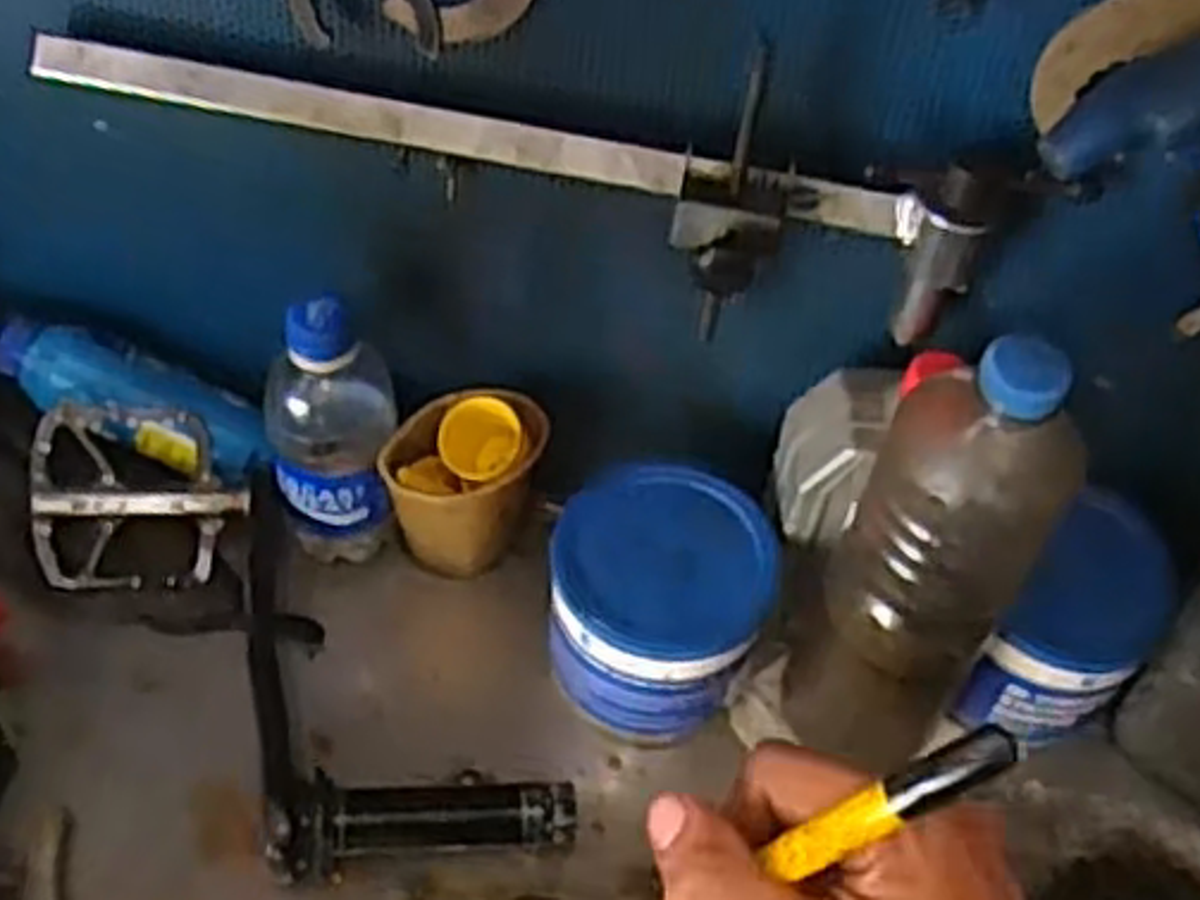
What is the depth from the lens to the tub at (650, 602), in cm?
68.0
